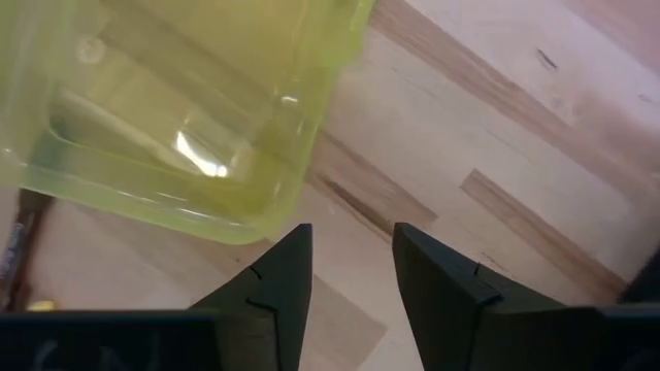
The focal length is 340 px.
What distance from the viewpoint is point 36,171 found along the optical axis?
162mm

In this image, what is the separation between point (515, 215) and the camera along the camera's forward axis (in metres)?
0.163

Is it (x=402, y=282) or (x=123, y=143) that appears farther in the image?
(x=123, y=143)

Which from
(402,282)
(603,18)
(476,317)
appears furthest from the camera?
(603,18)

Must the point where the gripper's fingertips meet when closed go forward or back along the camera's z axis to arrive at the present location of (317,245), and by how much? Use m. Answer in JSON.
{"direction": "forward", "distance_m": 0.054}

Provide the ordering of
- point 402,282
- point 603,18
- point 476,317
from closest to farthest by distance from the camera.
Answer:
point 476,317 → point 402,282 → point 603,18

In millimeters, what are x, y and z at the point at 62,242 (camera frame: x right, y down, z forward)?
(-131, 28, 163)

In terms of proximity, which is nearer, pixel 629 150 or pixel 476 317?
pixel 476 317

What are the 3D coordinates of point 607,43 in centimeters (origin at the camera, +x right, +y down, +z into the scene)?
(13.4, -6.9, 16.0)

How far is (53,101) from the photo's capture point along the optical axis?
161mm

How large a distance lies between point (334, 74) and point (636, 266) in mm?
176

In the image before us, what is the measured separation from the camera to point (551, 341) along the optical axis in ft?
0.146

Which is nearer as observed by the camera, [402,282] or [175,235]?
[402,282]

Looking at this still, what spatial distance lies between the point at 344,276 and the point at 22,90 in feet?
0.591

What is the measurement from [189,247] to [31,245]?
78 mm

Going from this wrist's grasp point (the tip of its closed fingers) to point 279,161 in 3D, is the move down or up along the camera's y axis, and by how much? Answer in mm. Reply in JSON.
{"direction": "up", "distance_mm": 30}

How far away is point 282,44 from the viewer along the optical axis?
0.160m

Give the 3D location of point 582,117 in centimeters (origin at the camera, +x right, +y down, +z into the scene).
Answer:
(12.3, -3.3, 16.1)

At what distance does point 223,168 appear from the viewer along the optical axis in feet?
0.532

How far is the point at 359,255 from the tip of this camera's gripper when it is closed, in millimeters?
57

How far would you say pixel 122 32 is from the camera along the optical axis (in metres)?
0.160

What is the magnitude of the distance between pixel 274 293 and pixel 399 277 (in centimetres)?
4.9

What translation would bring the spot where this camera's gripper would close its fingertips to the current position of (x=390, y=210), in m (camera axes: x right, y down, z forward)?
(0.019, -0.007, 0.054)

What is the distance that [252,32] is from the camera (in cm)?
16.0

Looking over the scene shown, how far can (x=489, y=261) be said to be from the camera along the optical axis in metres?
0.164

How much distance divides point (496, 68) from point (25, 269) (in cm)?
25.0

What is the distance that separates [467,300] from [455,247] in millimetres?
106
